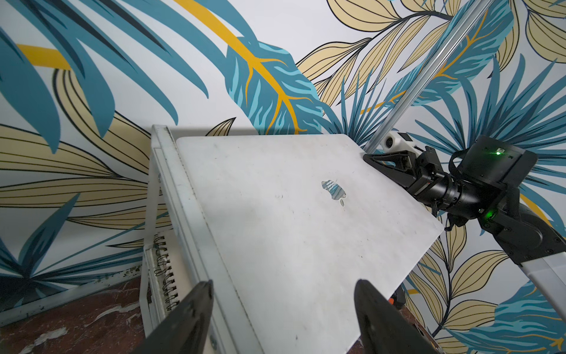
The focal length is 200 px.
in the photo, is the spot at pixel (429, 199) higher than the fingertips Yes.
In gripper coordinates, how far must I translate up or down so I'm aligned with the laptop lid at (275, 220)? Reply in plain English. For the arm to point straight at the laptop lid at (275, 220), its up/down shift in the gripper's frame is 30 millimetres down.
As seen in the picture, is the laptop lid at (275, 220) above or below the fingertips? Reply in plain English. The laptop lid at (275, 220) appears above the fingertips in the picture.
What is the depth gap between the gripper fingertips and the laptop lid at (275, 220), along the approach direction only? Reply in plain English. Along the tool axis, the laptop lid at (275, 220) sits beyond the tool tip by 85 millimetres.
